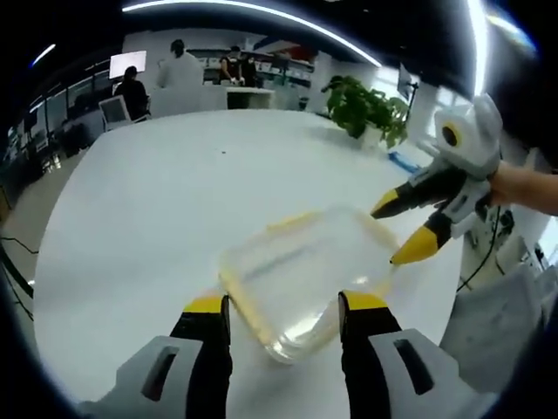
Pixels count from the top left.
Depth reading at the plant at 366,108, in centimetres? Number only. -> 56.9
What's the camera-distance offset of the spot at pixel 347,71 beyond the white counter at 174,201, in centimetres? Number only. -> 357.9
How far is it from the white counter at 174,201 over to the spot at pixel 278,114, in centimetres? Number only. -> 87.0
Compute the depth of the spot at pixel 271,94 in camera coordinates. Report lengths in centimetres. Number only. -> 232.0
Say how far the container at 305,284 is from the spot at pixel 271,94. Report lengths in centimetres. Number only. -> 277.1
